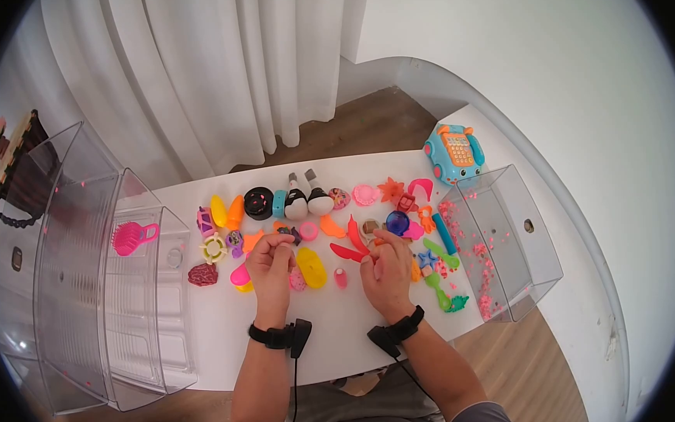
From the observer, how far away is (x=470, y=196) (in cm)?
55.6

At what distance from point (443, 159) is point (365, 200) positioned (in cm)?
22.7

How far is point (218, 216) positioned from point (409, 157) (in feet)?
1.594

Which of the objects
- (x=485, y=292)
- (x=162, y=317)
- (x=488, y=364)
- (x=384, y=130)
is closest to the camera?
(x=162, y=317)

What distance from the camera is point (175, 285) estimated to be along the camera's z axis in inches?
15.38

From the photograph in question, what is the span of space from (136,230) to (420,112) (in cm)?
182.2

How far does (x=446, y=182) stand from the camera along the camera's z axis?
0.548 metres

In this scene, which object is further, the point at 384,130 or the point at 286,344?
the point at 384,130

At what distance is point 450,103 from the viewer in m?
1.437

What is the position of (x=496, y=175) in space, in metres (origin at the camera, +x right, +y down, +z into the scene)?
(0.465, -0.101, 0.578)

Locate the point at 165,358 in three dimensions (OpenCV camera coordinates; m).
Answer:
(-0.352, 0.304, 0.320)

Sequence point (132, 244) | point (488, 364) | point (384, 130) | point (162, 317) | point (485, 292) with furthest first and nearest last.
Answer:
point (384, 130) > point (488, 364) > point (485, 292) > point (162, 317) > point (132, 244)

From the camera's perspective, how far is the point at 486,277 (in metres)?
0.469

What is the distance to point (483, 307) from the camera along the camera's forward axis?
1.418ft

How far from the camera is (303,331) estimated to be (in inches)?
14.39

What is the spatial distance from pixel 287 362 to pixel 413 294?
0.276 m

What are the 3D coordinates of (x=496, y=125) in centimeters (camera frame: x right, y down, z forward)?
(97.3, -52.1, 114.7)

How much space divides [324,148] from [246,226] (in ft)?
3.144

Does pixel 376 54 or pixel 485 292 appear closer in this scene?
pixel 485 292

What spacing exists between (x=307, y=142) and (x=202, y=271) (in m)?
1.071

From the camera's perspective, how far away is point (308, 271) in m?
0.437

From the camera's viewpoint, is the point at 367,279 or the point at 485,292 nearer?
the point at 367,279

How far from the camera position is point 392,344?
376mm
